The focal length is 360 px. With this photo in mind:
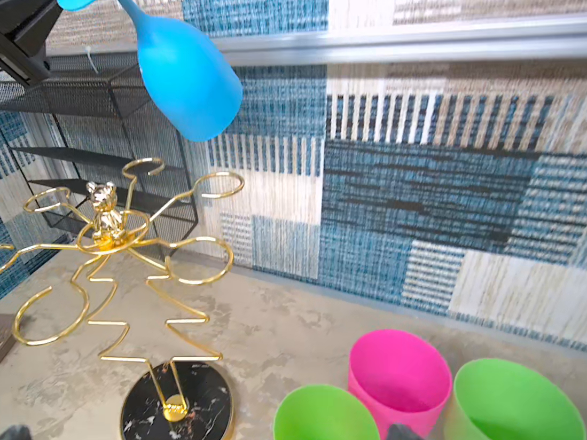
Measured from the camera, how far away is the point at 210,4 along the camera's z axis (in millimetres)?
518

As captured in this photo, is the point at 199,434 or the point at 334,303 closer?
the point at 199,434

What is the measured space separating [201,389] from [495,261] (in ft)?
1.48

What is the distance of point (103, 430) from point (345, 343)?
37.2 cm

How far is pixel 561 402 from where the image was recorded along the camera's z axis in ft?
1.11

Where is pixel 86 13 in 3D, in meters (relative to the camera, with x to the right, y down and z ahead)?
(-0.353, -0.333, 0.574)

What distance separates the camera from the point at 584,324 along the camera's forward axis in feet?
1.96

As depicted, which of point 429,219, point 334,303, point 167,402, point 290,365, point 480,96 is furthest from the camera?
point 334,303

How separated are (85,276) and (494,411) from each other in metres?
0.69

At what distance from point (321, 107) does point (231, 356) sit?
37.5 centimetres

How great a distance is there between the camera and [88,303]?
2.015ft

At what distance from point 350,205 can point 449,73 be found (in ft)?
0.69

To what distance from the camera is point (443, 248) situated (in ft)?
2.00

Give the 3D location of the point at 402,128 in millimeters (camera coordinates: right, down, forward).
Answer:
(137, -113, 541)

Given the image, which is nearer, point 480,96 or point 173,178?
point 480,96

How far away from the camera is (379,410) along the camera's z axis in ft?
1.07

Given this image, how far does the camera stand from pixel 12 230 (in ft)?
2.31

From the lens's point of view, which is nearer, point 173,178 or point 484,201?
point 484,201

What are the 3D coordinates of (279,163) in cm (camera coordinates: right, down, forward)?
(-3.0, -8.7, 62.1)

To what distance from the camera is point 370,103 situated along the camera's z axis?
53.6cm

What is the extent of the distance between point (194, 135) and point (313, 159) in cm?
27.6

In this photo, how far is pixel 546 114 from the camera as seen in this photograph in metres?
0.49

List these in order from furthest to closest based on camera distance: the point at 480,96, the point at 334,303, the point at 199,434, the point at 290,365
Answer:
1. the point at 334,303
2. the point at 290,365
3. the point at 480,96
4. the point at 199,434
